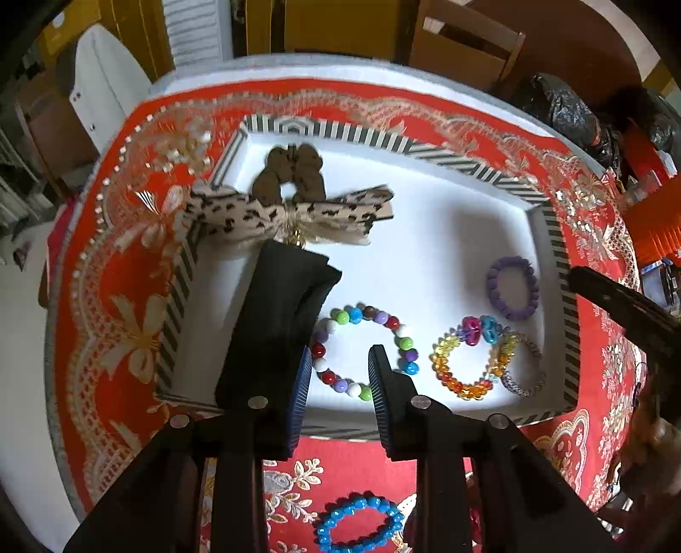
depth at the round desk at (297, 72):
11 inches
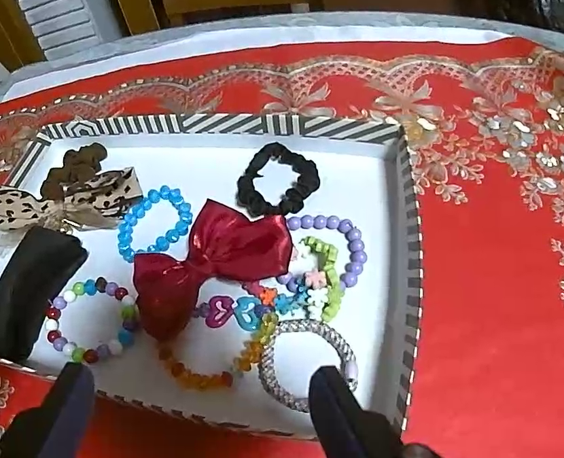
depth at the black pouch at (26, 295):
10 inches
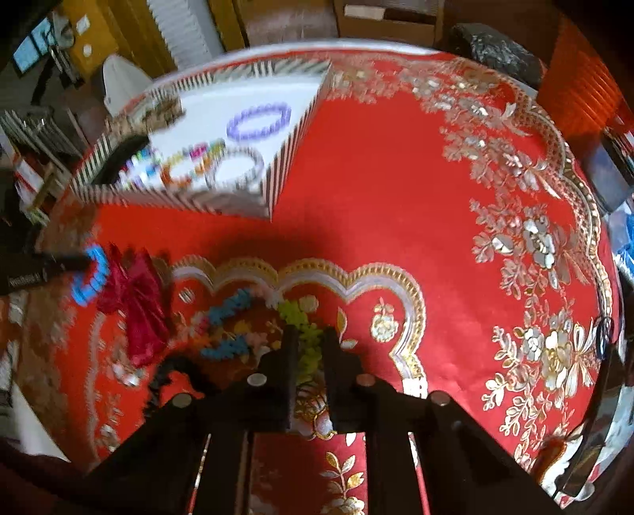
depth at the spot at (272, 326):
6 inches
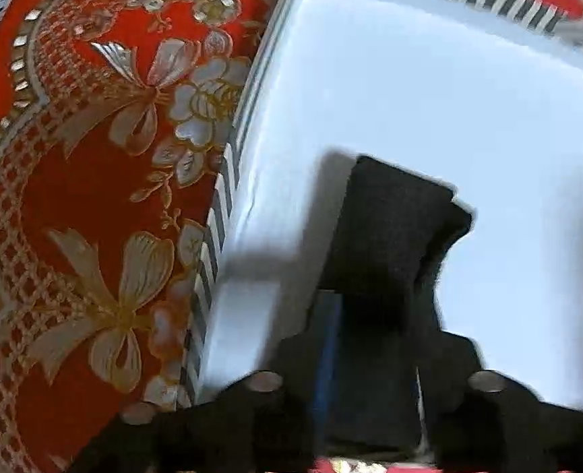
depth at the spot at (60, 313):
6 inches
